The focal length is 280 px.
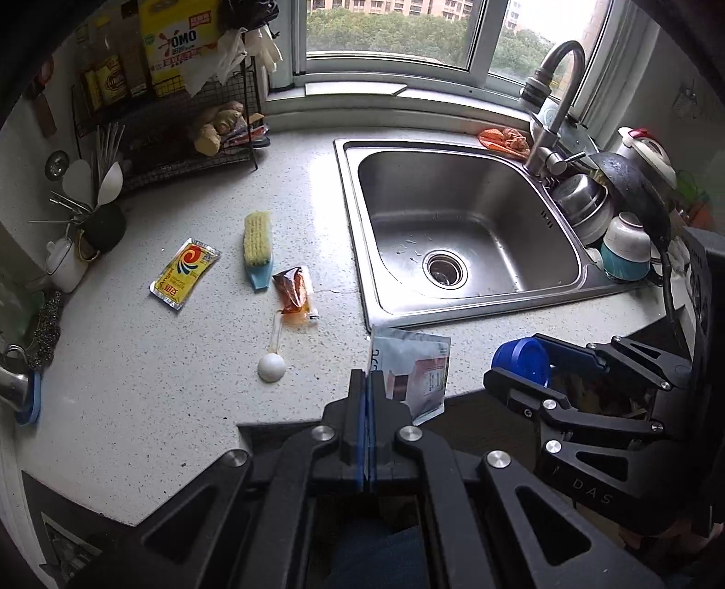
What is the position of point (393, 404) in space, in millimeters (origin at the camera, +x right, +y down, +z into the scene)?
(11, 40, 95)

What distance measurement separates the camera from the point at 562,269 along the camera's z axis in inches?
17.62

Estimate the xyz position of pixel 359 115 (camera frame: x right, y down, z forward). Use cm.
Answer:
(-0.7, -38.3, 51.3)

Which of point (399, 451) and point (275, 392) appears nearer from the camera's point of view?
point (399, 451)

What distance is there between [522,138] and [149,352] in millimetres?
820

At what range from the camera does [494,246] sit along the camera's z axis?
0.643m

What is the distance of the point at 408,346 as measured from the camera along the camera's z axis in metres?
0.140

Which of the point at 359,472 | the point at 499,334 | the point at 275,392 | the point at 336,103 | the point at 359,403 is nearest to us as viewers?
the point at 359,472

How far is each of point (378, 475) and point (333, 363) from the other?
8.77 inches

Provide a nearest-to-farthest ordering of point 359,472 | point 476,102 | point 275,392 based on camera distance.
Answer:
point 359,472, point 275,392, point 476,102

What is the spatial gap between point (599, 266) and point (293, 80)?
756 mm

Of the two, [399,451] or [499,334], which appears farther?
[499,334]

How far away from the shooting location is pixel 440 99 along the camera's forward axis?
510 mm

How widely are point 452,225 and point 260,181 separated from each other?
46.4 cm

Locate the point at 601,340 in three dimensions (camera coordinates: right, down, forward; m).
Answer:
(0.375, 0.069, 0.317)

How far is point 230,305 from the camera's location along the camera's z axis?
1.009 ft

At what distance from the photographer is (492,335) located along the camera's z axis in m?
0.310

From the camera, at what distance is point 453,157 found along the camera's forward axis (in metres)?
0.531

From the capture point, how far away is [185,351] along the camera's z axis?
0.898 ft

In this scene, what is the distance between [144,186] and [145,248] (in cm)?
19.6

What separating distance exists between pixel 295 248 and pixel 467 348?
24.5 cm

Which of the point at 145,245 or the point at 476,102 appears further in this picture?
the point at 476,102

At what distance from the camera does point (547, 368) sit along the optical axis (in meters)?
0.154
